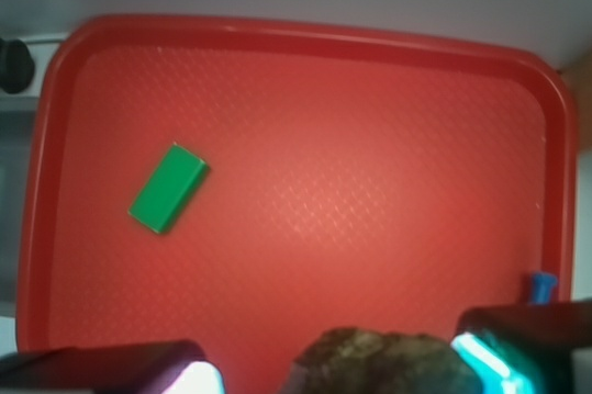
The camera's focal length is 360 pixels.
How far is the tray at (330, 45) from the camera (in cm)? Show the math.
Physical size ~ 41.1 cm
Edges: (26, 201), (573, 243)
Apparent size = sqrt((573 - 26)**2 + (243 - 201)**2) = 549 px
Distance from the camera = focal length * physical size / apparent size = 360 * 41.1 / 549 = 27.0 cm
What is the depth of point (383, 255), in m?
0.276
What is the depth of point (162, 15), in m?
0.260
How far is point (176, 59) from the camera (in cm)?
27.2
